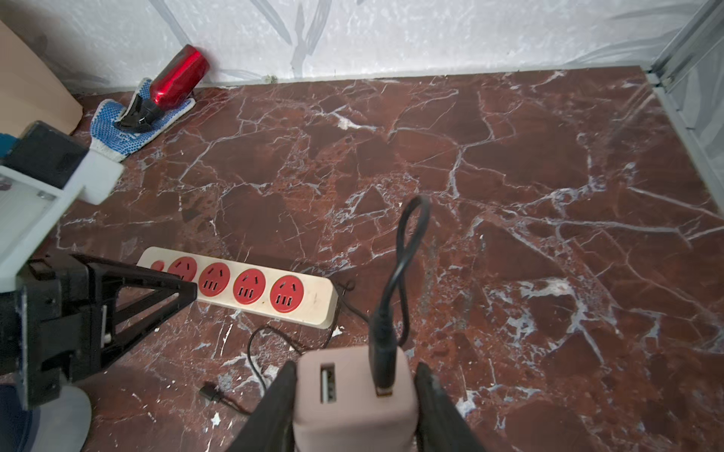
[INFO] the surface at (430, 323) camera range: 0.268 m.
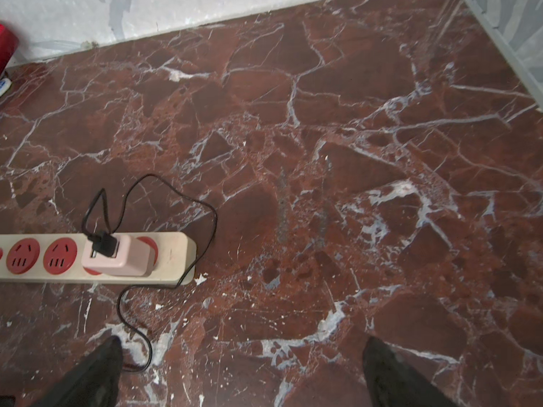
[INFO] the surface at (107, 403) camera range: 0.076 m.
